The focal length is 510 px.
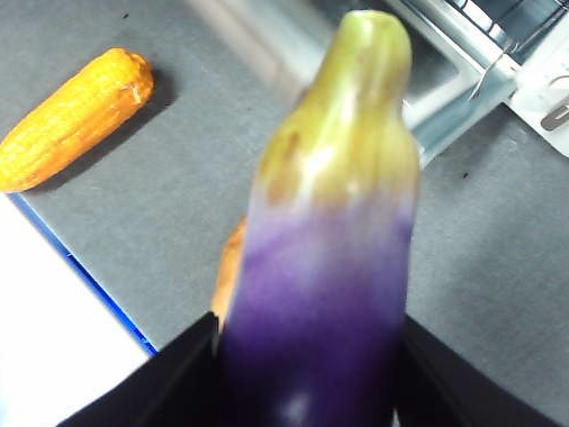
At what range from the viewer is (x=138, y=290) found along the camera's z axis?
36.5 cm

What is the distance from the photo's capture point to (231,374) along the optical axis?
3.91 inches

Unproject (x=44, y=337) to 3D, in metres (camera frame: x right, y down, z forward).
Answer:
(-0.164, 0.085, 0.356)

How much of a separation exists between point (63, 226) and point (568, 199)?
14.97 inches

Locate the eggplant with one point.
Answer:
(331, 273)

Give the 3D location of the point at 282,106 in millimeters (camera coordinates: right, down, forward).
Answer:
(-1, -86, 402)

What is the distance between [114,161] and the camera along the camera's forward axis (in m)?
0.388

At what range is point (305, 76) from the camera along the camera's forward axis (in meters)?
0.409

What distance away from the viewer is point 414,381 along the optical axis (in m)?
0.094

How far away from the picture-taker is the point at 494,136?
39.9cm

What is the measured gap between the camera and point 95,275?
367mm

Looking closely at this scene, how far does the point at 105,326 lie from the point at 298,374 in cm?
30.0

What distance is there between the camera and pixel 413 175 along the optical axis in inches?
3.89

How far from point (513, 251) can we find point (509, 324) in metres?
0.054

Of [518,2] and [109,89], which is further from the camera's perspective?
[518,2]

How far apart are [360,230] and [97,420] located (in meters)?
0.052

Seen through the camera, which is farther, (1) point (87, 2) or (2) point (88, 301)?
(1) point (87, 2)

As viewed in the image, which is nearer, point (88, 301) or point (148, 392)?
point (148, 392)

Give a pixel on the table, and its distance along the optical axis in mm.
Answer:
[516,273], 372 mm
